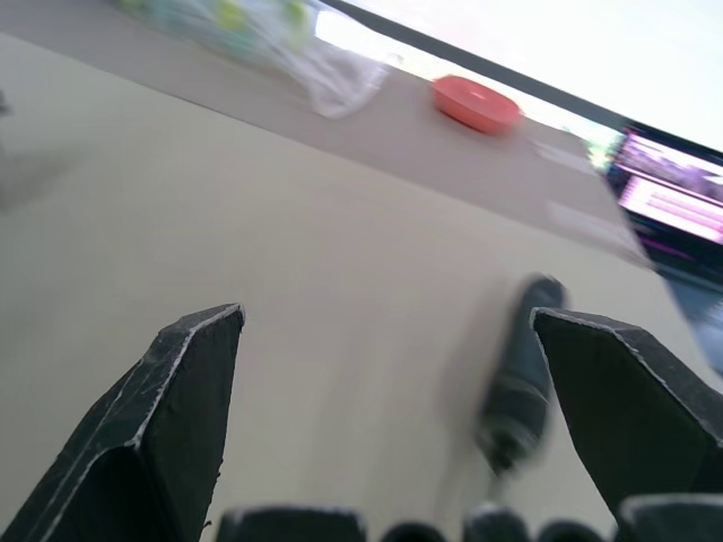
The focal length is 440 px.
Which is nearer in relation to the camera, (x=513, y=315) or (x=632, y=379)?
(x=632, y=379)

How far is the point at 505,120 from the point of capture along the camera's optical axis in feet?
2.06

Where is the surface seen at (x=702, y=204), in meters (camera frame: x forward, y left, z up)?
(0.796, -0.613, 0.116)

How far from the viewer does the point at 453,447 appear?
253 mm

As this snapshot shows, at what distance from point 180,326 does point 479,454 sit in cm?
22.4

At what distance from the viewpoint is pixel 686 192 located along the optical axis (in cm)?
79.4

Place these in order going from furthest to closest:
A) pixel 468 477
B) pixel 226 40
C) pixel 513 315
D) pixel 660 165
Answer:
pixel 660 165 > pixel 226 40 > pixel 513 315 > pixel 468 477

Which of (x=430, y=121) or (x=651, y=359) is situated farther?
(x=430, y=121)

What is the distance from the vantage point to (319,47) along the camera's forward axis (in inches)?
22.67

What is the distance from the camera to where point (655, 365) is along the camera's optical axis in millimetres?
68

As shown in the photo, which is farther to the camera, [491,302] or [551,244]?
[551,244]

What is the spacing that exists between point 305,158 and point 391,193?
9.1cm

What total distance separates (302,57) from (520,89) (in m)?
0.54

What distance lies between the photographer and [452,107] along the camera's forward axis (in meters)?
0.63

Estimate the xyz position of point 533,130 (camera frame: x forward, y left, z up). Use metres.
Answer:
(0.717, -0.276, 0.225)

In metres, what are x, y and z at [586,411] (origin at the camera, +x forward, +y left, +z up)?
(0.083, -0.042, -0.027)

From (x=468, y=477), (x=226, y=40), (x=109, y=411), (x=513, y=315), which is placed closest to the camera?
(x=109, y=411)

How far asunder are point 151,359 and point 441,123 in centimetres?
59.7

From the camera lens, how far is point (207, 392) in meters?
0.08

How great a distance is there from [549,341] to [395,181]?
37.4 cm

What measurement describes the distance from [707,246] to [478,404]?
79.4 cm

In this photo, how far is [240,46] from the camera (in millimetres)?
548

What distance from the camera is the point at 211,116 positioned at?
0.44m
